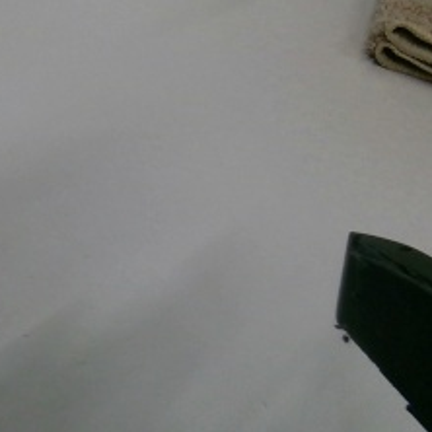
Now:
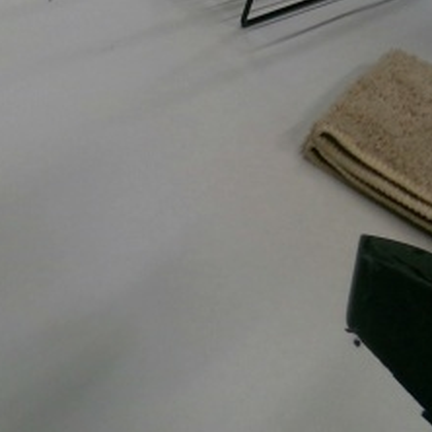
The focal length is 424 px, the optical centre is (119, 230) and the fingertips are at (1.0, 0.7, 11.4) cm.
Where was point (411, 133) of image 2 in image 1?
out of view
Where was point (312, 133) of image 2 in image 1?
[382, 30]
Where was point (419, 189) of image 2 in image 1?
out of view
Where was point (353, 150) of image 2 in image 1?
[429, 39]
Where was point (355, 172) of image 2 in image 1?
out of view
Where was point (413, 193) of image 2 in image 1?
out of view
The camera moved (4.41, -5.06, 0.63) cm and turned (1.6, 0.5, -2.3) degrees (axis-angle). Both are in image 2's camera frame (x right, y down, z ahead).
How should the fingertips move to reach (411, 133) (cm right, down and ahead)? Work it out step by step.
Same point in image 1: out of view, so can't triangulate
Estimated depth ~ 22.4 cm
Right of the camera ~ 15.6 cm
Down from the camera ~ -5.2 cm
From the fingertips = (right, down, depth) - fingertips = (15.6, -5.2, 22.4) - (1.0, 0.7, 11.4) = (14.6, -5.9, 11.0) cm
If I closed now, would that point be between the fingertips? no
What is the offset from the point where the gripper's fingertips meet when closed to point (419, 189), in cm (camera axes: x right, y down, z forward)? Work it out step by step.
Same point in image 1: out of view, so can't triangulate
Estimated depth ~ 20.3 cm
Right of the camera = (x - centre x) * depth / focal length = (419 - 119) * 20.3 / 424 = 14.4 cm
Down from the camera = (y - centre y) * depth / focal length = (189 - 230) * 20.3 / 424 = -2.0 cm
From the fingertips = (right, down, depth) - fingertips = (14.4, -2.0, 20.3) - (1.0, 0.7, 11.4) = (13.4, -2.7, 8.9) cm
If I closed now, would that point be between the fingertips? no
